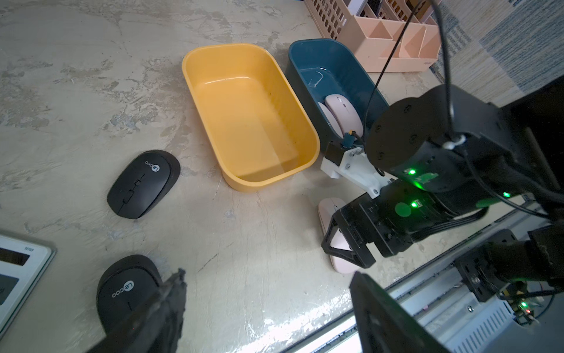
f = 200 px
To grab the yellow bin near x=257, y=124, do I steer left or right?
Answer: left
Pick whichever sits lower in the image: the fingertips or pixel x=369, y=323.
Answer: pixel x=369, y=323
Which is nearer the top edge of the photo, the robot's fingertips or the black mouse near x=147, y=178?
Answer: the black mouse near x=147, y=178
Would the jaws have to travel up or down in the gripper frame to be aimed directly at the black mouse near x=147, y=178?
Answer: down
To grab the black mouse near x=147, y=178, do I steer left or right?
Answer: left
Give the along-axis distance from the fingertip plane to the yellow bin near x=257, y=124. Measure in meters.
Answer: about 0.301m
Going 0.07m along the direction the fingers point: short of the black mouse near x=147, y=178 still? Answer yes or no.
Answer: yes
